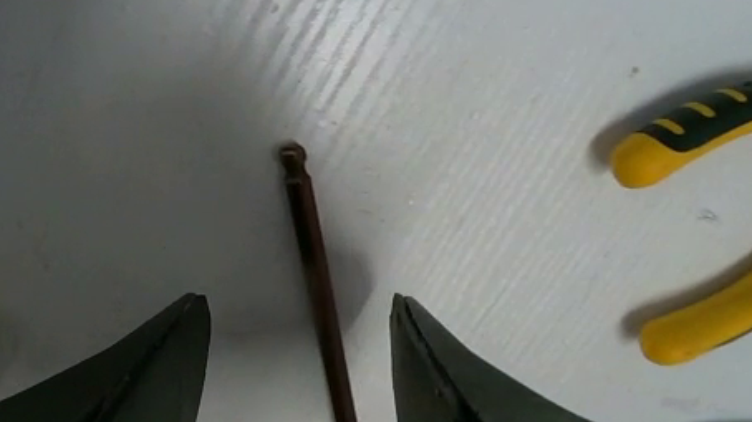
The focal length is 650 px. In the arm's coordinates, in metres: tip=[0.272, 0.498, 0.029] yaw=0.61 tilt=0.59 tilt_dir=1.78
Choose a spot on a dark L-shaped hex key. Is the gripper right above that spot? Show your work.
Dark L-shaped hex key: pixel (333, 345)
Spot straight below the gripper: (290, 294)
Error right in the picture ≈ 0.010 m
Error up in the picture ≈ -0.014 m
Picture right, in the arm's axes = (cos(yaw), sin(yaw)) = (cos(0.61), sin(0.61)) = (0.820, 0.573)
Picture up, in the arm's axes = (-sin(yaw), cos(yaw)) = (-0.573, 0.820)
Move = error right × picture right + error up × picture up = 0.010 × (0.820, 0.573) + (-0.014) × (-0.573, 0.820) = (0.016, -0.006) m
Goal = tip + move = (0.272, 0.498) + (0.016, -0.006) = (0.288, 0.492) m
Distance to move = √(0.016² + (-0.006)²) = 0.017 m
Lined up (within 0.02 m)? 0.017 < 0.02, so yes
